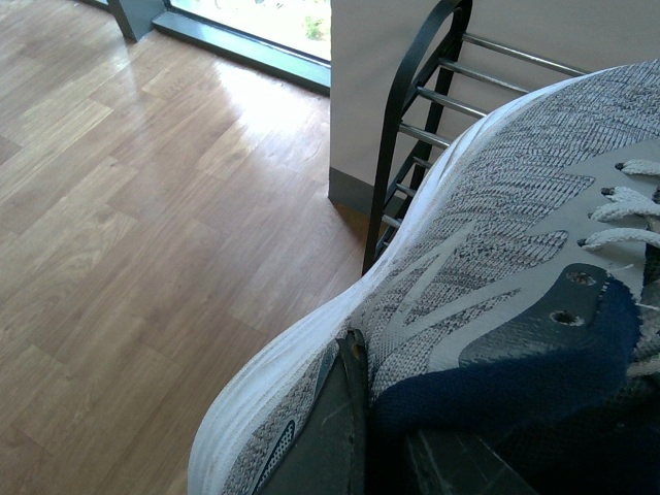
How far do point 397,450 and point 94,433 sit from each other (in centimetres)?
78.2

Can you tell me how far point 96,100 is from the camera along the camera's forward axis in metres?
1.070

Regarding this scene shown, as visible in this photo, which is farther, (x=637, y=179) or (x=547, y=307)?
(x=637, y=179)

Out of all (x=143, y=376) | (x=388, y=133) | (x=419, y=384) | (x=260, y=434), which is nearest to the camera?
(x=419, y=384)

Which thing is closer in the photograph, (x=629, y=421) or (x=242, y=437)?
(x=629, y=421)

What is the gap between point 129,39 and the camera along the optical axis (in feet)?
3.893

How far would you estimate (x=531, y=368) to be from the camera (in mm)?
67

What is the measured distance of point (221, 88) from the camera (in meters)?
1.097

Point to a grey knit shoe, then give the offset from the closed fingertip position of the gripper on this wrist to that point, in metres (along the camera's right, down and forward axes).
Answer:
[495,259], offset (0.028, -0.020, -0.010)

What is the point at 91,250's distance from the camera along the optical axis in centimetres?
86.5

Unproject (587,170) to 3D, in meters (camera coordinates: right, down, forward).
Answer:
(0.071, -0.023, 0.111)

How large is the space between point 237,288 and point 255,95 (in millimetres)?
555

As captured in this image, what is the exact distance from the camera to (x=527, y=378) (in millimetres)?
67

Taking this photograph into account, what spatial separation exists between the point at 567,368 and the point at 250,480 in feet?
0.248

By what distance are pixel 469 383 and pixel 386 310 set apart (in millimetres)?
29

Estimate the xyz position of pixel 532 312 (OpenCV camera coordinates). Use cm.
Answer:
(3.7, 1.1, 7.5)

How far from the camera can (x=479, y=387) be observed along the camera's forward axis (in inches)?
2.63

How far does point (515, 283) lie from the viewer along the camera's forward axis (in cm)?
8.3
